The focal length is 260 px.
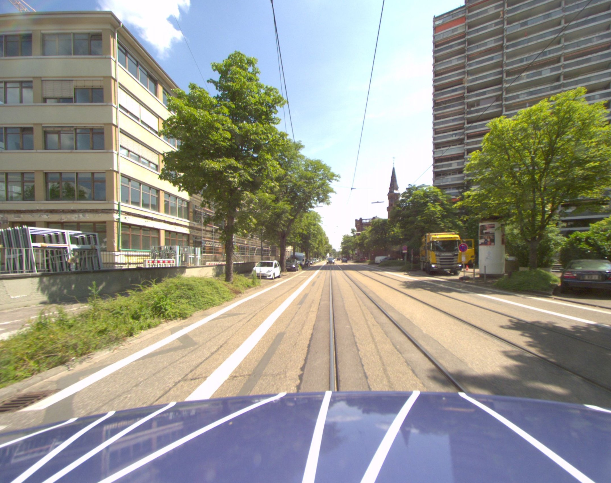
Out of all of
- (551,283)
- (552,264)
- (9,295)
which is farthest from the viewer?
(552,264)

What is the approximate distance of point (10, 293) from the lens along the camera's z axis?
7929mm

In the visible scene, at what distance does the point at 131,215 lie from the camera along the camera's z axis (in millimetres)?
25353

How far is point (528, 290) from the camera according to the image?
10.5 metres

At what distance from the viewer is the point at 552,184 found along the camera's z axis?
41.8 ft

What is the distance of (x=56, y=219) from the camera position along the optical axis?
23.8 m

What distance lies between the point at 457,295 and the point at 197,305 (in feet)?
34.3

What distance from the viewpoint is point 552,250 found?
1775cm

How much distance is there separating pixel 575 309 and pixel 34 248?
18385mm

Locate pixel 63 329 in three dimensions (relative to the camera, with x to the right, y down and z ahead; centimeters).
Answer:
(-468, 174, 542)

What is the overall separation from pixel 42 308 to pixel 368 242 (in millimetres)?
66680

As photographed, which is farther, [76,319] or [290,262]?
[290,262]

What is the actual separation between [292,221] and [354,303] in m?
17.5

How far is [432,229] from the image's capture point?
28799 mm

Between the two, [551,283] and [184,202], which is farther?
[184,202]

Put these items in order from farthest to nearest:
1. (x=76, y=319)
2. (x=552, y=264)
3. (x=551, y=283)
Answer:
1. (x=552, y=264)
2. (x=551, y=283)
3. (x=76, y=319)

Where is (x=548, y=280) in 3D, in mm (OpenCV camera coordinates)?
(13029, 2090, 12603)

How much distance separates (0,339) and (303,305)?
6919mm

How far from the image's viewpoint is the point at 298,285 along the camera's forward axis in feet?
52.4

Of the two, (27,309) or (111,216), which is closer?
(27,309)

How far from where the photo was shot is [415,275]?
24324 millimetres

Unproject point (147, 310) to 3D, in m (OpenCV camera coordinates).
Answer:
(-3.92, 1.76, 6.82)

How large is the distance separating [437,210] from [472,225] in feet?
37.5
